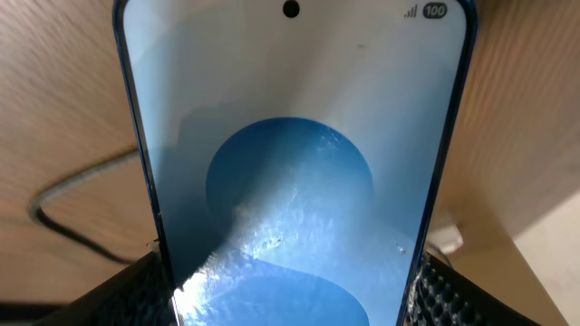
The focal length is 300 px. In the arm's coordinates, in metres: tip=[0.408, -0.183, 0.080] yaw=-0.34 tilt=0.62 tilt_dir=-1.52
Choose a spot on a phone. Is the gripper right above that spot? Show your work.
Phone: at (294, 93)
Where the gripper would land: (289, 267)
Offset right in the image ≈ 0.007 m
Offset up in the image ≈ 0.051 m
Image right, in the arm's axes = (cos(yaw), sin(yaw)) = (cos(-0.34), sin(-0.34)) = (0.943, -0.333)
Image up, in the arm's axes = (-sin(yaw), cos(yaw)) = (0.333, 0.943)
Move = offset right · image right + offset up · image up = 0.007 · (0.943, -0.333) + 0.051 · (0.333, 0.943) = (0.024, 0.046) m
Goal = tip + move = (0.408, -0.183) + (0.024, 0.046) = (0.432, -0.137) m
Distance to move = √(0.024² + 0.046²) = 0.052 m
Lined up (within 0.02 m)? 0.052 ≥ 0.02, so no
